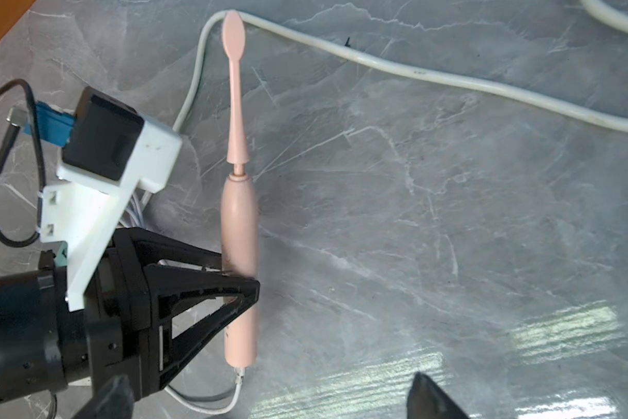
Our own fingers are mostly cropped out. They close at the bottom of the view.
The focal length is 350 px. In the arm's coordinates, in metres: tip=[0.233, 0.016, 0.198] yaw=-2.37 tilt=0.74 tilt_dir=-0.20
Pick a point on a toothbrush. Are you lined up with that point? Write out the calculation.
Toothbrush: pixel (240, 210)
Spot straight below the gripper: (386, 300)
Offset right in the image ≈ -0.072 m
Offset up in the image ≈ 0.058 m
Image right, in the arm's axes = (cos(yaw), sin(yaw)) = (cos(-2.37), sin(-2.37)) = (-0.717, -0.697)
Image up, in the arm's axes = (-sin(yaw), cos(yaw)) = (0.697, -0.717)
Move = offset right * image right + offset up * image up = -0.072 * (-0.717, -0.697) + 0.058 * (0.697, -0.717) = (0.092, 0.009) m
Target = tip + move = (0.233, 0.016) + (0.092, 0.009) = (0.325, 0.025) m
Distance to move = sqrt(0.092^2 + 0.009^2) = 0.092 m
Lined up (within 0.02 m)? 0.092 >= 0.02, so no
